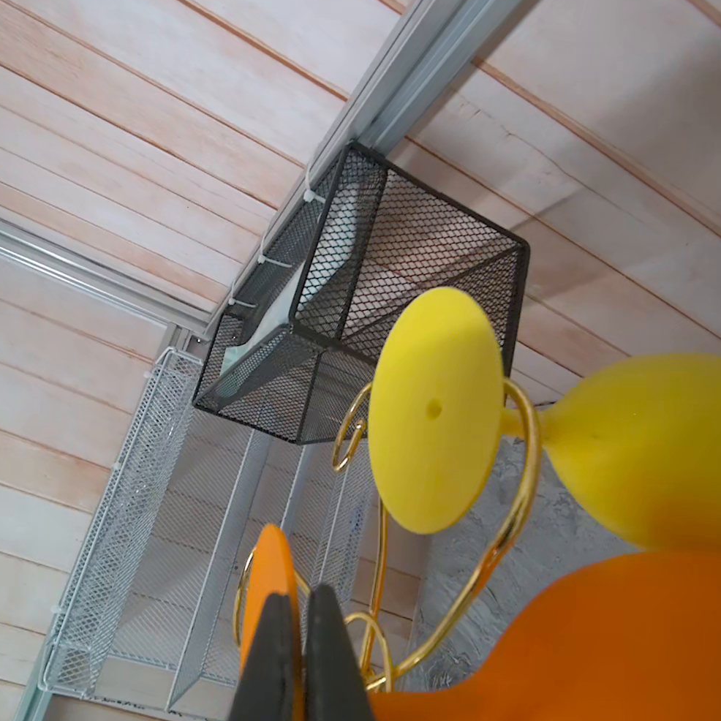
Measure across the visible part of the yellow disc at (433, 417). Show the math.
True size ~ 7.7 cm
Edges: (418, 532), (451, 288)
Size in the image = sqrt((451 - 418)**2 + (532 - 288)**2) = 246 px
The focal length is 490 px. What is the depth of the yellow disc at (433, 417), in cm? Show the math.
Distance = focal length * true size / size in the image = 490 * 7.7 / 246 = 15.3 cm
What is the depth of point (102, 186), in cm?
49.4
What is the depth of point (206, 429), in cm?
66.4
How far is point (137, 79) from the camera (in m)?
0.36
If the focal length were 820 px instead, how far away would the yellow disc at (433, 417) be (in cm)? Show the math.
Distance = focal length * true size / size in the image = 820 * 7.7 / 246 = 25.7 cm
